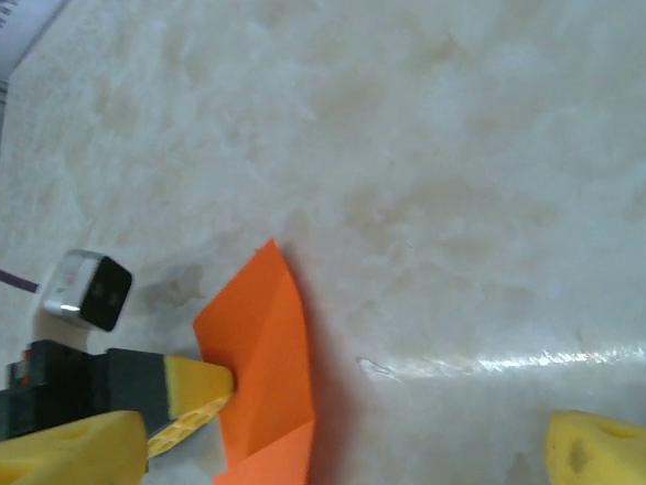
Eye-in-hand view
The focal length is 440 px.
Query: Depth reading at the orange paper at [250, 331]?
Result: 250 mm
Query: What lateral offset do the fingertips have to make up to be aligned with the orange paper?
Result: left by 53 mm
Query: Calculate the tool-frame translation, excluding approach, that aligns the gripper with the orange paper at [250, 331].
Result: left by 53 mm and down by 69 mm
